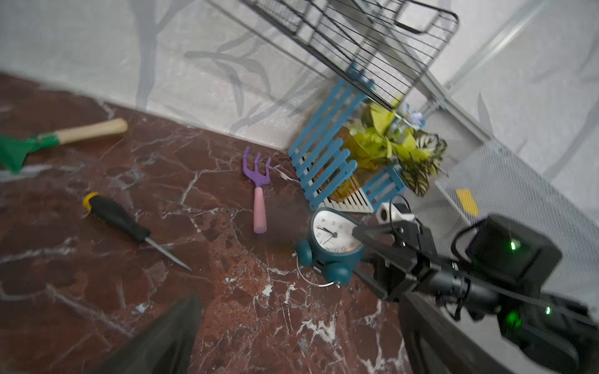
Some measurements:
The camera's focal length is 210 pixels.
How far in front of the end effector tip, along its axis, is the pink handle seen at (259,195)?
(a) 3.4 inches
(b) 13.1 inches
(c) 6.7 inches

b

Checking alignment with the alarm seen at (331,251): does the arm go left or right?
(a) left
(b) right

b

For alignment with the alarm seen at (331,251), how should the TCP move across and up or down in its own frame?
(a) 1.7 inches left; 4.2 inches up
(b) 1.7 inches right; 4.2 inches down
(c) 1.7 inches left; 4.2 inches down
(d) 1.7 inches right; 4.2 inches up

b

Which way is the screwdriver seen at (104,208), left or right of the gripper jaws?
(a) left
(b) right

a

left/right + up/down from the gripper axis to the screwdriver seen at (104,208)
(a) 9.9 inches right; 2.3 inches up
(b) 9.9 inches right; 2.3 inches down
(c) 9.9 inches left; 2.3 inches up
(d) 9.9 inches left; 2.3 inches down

d

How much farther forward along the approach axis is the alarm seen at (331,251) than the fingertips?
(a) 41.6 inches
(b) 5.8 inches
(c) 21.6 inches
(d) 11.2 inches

b

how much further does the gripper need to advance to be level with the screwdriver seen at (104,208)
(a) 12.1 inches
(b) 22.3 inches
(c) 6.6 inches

c

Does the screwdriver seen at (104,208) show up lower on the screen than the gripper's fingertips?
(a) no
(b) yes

a

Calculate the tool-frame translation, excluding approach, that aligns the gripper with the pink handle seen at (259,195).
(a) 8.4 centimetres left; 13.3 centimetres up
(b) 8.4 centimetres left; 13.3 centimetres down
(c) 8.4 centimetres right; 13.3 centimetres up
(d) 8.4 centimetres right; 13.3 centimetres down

b

